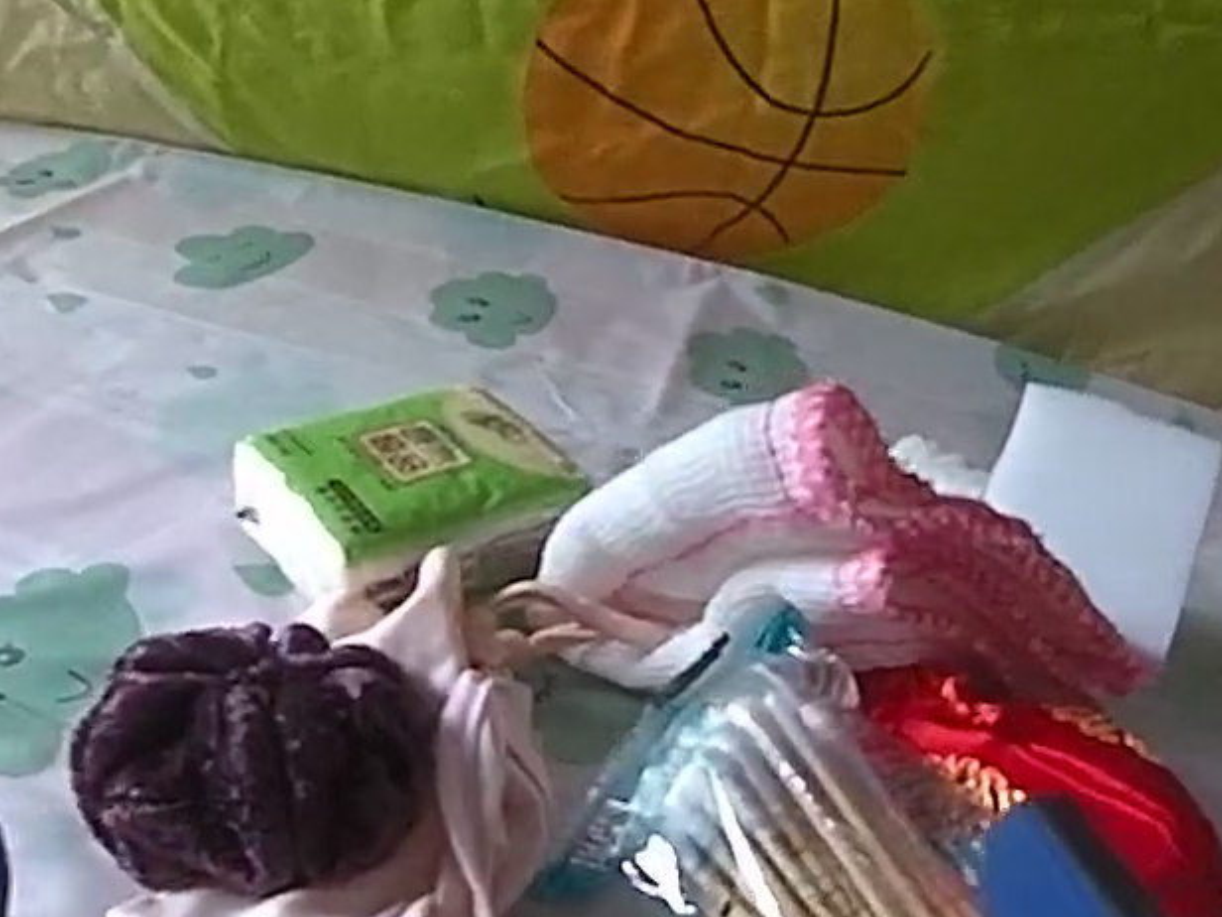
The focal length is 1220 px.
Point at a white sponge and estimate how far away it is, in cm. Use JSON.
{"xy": [1111, 528], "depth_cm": 24.9}
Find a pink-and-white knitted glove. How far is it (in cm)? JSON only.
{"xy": [824, 528], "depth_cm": 19.8}
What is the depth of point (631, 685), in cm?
25.2
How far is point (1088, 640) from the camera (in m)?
0.207
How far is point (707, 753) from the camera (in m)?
0.190
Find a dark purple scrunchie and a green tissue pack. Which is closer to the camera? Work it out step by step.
Dark purple scrunchie: at (248, 757), depth ≈ 18.2 cm
Green tissue pack: at (407, 469), depth ≈ 27.1 cm
Comparison: 18.2 < 27.1
Answer: dark purple scrunchie
